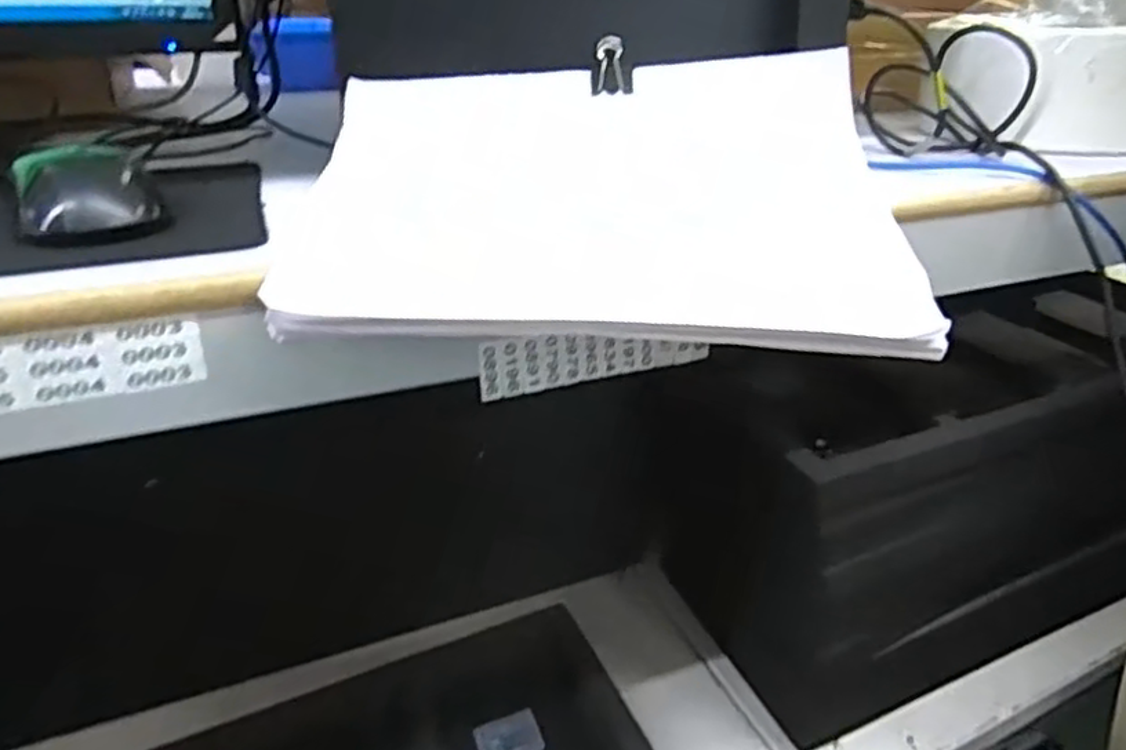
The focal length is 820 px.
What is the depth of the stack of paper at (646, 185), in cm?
41.7
